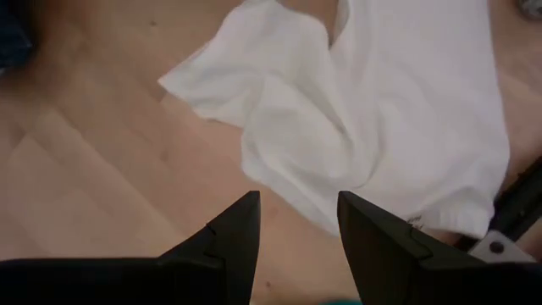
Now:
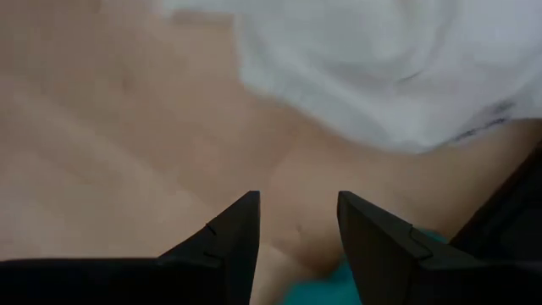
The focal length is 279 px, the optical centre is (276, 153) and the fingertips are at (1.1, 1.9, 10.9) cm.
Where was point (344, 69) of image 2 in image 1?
[310, 175]
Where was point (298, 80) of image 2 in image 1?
[279, 178]
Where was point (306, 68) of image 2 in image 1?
[284, 170]
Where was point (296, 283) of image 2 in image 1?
out of view
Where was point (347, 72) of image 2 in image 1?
[312, 178]
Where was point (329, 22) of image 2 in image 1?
[301, 144]
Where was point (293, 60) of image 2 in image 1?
[277, 164]
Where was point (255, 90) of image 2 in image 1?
[251, 178]
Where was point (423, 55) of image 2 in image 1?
[363, 175]
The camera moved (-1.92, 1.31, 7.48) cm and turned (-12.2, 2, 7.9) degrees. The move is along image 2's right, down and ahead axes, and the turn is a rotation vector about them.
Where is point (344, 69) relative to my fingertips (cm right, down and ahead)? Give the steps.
Same point in image 1: (310, 175)
Lens distortion: small
With the camera's turn undone = (310, 175) rotated by (12.2, -2, -7.9) degrees = (299, 111)
Disparity in x = 299 − 344 = -45 px
Pixels from centre = 299 − 276 = 23 px
Depth = (focal length × move right − pixels from centre × move ahead) / disparity = (279 × (-1.92) − 23 × 7.48) / (-45) = (-535.68 − 172.04) / (-45) = -707.72 / (-45) = 15.7 cm
Right of the camera = (x − centre x) × depth / focal length = (344 − 276) × 15.7 / 279 = 3.8 cm
Down from the camera = (y − centre y) × depth / focal length = (69 − 153) × 15.7 / 279 = -4.7 cm
Offset = (right, down, depth) − fingertips = (3.8, -4.7, 15.7) − (1.1, 1.9, 10.9) = (2.7, -6.6, 4.8) cm
Would the fingertips close on that exact spot? no
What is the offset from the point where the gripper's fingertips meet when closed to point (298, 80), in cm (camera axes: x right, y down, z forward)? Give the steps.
Same point in image 1: (279, 178)
Lens distortion: small
With the camera's turn undone = (279, 178) rotated by (12.2, -2, -7.9) degrees = (269, 119)
Disparity in y = 119 − 80 = 39 px
Pixels from centre = 119 − 153 = -34 px
Depth = (focal length × move down − pixels from centre × move ahead) / disparity = (279 × 1.31 − (-34) × 7.48) / 39 = (365.49 − (-254.32)) / 39 = 619.81 / 39 = 15.9 cm
Right of the camera = (x − centre x) × depth / focal length = (298 − 276) × 15.9 / 279 = 1.3 cm
Down from the camera = (y − centre y) × depth / focal length = (80 − 153) × 15.9 / 279 = -4.2 cm
Offset = (right, down, depth) − fingertips = (1.3, -4.2, 15.9) − (1.1, 1.9, 10.9) = (0.2, -6.1, 5.0) cm
Would the fingertips close on that exact spot? no
